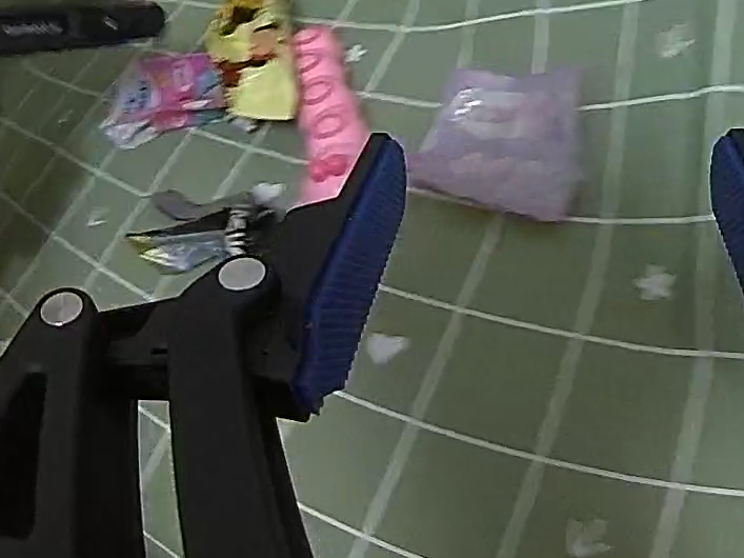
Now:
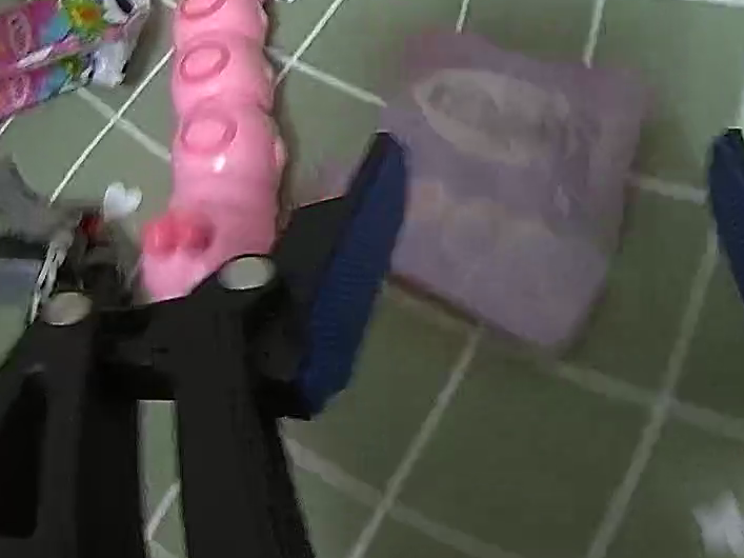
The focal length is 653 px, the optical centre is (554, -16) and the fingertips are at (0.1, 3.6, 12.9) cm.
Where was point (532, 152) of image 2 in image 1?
[526, 127]
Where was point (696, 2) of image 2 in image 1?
[590, 9]
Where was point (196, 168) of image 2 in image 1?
[326, 144]
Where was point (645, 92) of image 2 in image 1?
[579, 71]
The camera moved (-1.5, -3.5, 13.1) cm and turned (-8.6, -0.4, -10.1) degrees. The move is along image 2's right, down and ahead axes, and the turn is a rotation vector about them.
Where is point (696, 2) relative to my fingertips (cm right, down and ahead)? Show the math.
In image 1: (590, 9)
Lens distortion: small
Corrected for the turn = (590, 9) rotated by (8.6, 0.4, 10.1) degrees = (598, -82)
Disparity in x = 598 − 696 = -98 px
Pixels from centre = 598 − 554 = 44 px
Depth = (focal length × move right − pixels from centre × move ahead) ÷ disparity = (653 × (-1.5) − 44 × 13.1) ÷ (-98) = (-979.5 − 576.4) ÷ (-98) = -1555.9 ÷ (-98) = 15.9 cm
Right of the camera = (x − centre x) × depth ÷ focal length = (696 − 554) × 15.9 ÷ 653 = 3.5 cm
Down from the camera = (y − centre y) × depth ÷ focal length = (2 − (-16)) × 15.9 ÷ 653 = 0.4 cm
Offset = (right, down, depth) − fingertips = (3.5, 0.4, 15.9) − (0.1, 3.6, 12.9) = (3.4, -3.2, 3.0) cm
If I closed now, would that point be between the fingertips? no
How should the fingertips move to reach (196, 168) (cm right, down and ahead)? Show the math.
In image 1: (326, 144)
Lens distortion: too large to triangulate
Depth ≈ 14.1 cm
Right of the camera ≈ -9.0 cm
Down from the camera ≈ 4.6 cm
Offset = (right, down, depth) − fingertips = (-9.0, 4.6, 14.1) − (0.1, 3.6, 12.9) = (-9.1, 1.0, 1.2) cm
If I closed now, would that point be between the fingertips? no
